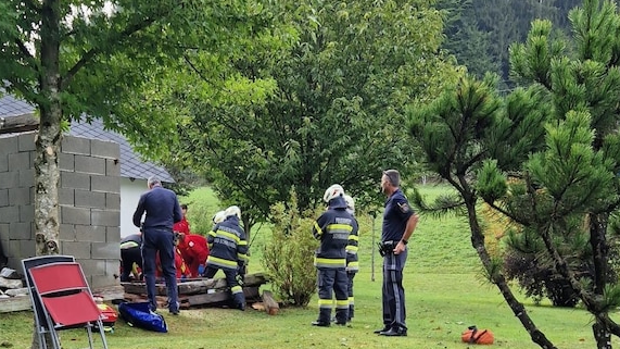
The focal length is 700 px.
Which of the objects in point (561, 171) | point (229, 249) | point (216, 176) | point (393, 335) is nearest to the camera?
point (561, 171)

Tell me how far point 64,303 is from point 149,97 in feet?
19.6

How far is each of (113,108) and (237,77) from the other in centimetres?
216

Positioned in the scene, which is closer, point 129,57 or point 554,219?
point 554,219

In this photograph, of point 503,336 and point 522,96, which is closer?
point 522,96

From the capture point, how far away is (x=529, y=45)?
4.37m

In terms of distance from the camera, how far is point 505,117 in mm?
4283

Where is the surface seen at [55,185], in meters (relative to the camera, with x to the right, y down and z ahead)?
(-2.33, 0.10, 6.31)

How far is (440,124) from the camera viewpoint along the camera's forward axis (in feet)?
14.2

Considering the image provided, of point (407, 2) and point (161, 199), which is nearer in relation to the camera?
point (161, 199)

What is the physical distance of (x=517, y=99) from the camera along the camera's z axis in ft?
14.0

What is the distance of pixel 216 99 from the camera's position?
858 cm

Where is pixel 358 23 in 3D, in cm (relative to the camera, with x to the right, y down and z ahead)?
(110, -342, 1616)

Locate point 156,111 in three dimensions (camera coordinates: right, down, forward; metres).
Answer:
(-1.74, -0.72, 7.94)

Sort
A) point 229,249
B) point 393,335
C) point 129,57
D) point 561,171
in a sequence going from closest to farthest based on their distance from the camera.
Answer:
1. point 561,171
2. point 129,57
3. point 393,335
4. point 229,249

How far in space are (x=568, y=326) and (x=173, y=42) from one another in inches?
322

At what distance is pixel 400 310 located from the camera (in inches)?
354

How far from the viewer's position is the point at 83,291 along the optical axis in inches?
253

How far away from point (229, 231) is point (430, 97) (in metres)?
6.12

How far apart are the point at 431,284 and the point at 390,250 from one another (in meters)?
15.0

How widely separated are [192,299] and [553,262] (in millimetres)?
7876

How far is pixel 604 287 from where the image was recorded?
439 cm

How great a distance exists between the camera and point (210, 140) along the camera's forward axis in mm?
15664
